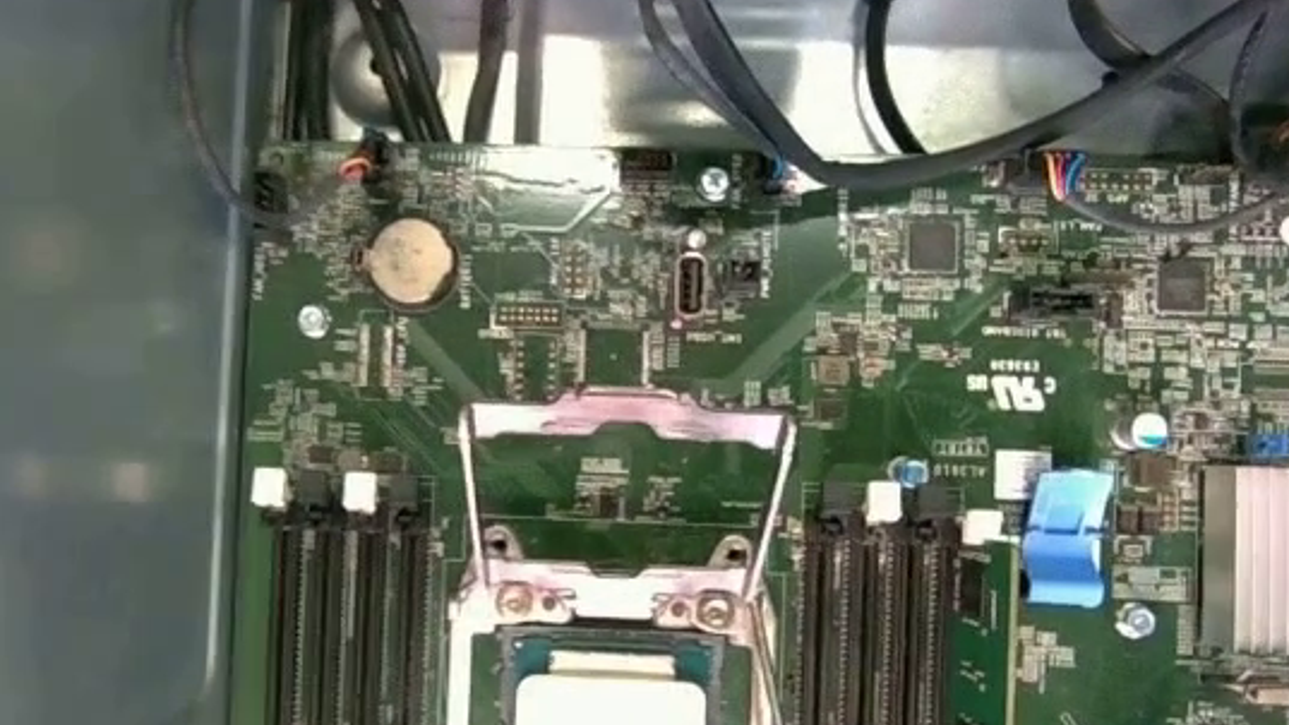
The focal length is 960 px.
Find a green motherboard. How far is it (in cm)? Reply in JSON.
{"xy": [548, 339], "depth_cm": 22.7}
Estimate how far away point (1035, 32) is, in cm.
23.8
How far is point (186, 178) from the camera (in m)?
0.201
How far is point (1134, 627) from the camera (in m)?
0.216
